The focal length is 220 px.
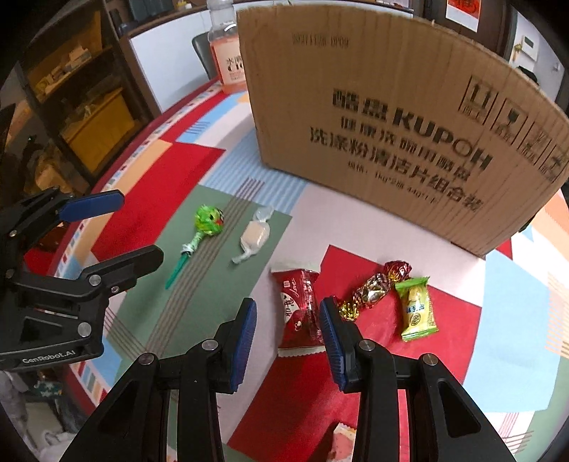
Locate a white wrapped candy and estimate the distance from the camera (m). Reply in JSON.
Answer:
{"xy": [254, 235], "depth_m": 0.164}

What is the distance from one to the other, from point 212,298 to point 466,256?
0.714 feet

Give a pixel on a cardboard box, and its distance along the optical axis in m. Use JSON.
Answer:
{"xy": [391, 117], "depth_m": 0.098}

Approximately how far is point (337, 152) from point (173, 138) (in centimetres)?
24.4

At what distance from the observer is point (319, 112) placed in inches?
4.75

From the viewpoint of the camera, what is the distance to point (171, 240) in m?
0.180

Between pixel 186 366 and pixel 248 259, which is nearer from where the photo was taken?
pixel 186 366

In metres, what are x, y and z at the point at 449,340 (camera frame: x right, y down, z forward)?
(0.123, 0.073, 0.122)

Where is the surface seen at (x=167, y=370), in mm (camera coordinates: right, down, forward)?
(-46, 48, 64)

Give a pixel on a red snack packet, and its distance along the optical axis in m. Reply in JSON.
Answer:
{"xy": [299, 307], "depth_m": 0.129}

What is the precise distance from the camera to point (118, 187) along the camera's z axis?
0.223 m

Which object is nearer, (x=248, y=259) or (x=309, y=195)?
(x=248, y=259)

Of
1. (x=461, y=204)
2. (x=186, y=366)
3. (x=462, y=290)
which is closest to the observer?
(x=186, y=366)

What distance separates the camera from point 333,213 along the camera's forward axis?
178 mm

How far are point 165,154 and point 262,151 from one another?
0.155 metres

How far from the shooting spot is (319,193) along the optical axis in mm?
187

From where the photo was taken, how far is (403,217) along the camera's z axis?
16.3 centimetres

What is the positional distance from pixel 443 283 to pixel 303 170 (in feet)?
0.493

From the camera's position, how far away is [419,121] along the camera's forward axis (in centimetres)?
9.0

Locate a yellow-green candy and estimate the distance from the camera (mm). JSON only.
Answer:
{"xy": [416, 307], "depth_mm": 125}

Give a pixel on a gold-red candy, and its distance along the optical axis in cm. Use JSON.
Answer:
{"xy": [373, 290], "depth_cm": 12.9}

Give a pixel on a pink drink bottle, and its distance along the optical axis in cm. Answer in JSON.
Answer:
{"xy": [229, 60], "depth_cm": 24.5}

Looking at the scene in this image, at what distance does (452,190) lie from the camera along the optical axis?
4.40 inches
